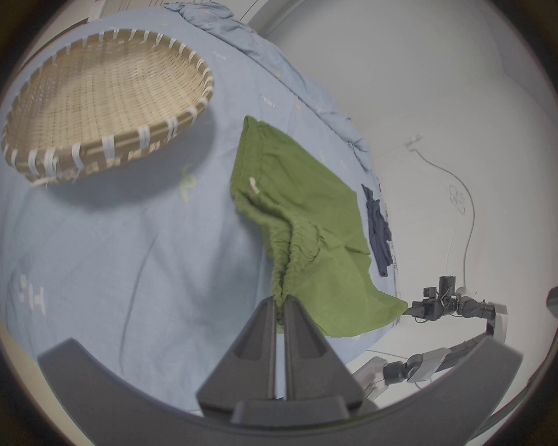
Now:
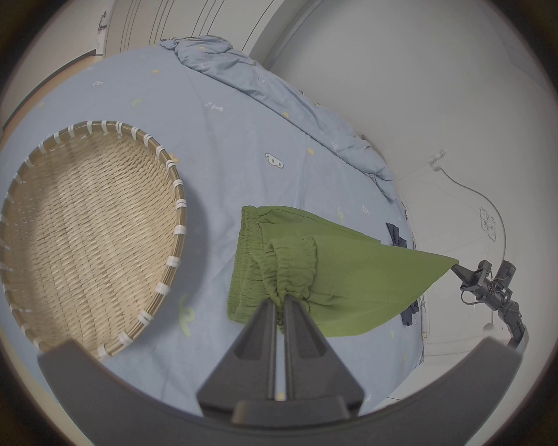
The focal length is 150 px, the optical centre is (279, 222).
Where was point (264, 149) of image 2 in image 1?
[260, 92]
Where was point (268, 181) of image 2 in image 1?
[263, 112]
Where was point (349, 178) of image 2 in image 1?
[330, 137]
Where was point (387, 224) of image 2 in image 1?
[362, 185]
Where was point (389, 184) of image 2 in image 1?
[365, 155]
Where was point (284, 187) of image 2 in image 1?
[276, 120]
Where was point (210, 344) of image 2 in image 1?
[208, 215]
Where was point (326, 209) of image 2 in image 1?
[311, 148]
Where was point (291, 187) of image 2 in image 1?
[282, 122]
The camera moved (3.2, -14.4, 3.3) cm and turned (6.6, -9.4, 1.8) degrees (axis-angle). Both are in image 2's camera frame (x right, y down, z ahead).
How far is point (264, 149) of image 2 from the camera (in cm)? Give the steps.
Match in image 1: (260, 92)
Lens distortion: too large to triangulate
Depth by eye ≈ 34.9 cm
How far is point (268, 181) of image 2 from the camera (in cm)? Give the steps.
Match in image 1: (263, 112)
Lens distortion: too large to triangulate
Depth by eye ≈ 31.1 cm
